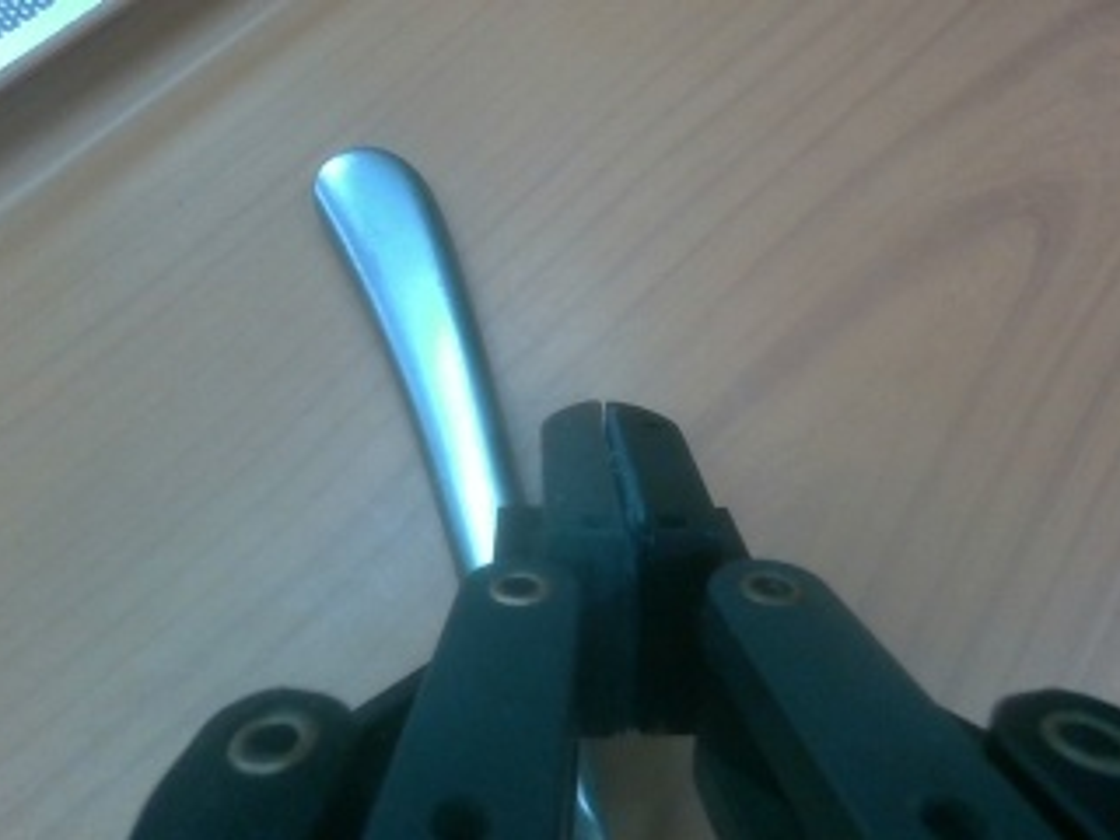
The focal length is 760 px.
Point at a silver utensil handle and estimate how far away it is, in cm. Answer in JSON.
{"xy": [411, 299], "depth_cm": 12.2}
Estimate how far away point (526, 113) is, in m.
0.14
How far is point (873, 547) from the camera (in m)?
0.12
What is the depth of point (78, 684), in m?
0.10
